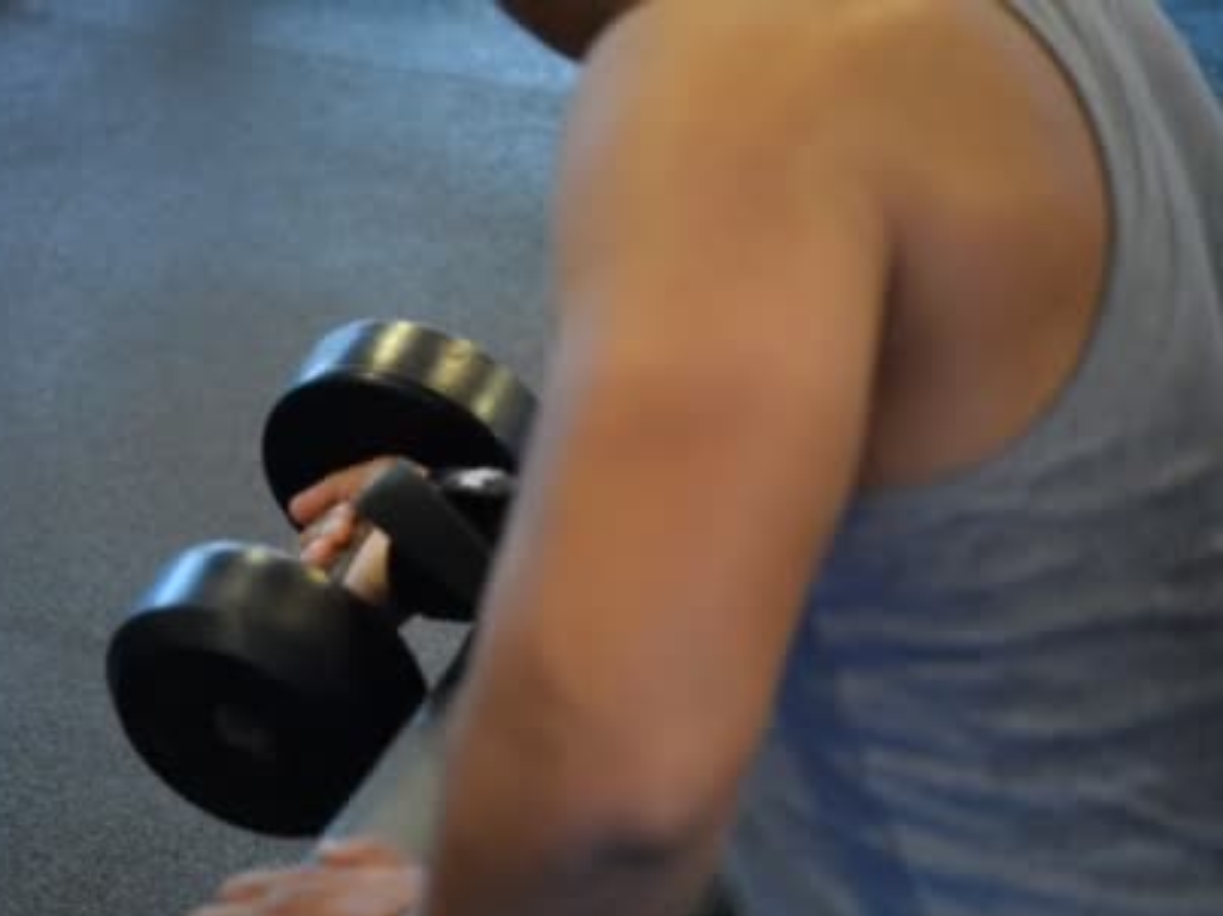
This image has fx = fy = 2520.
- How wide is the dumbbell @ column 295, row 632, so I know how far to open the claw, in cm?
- about 13.8 cm
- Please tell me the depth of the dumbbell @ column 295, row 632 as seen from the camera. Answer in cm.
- about 126.8 cm
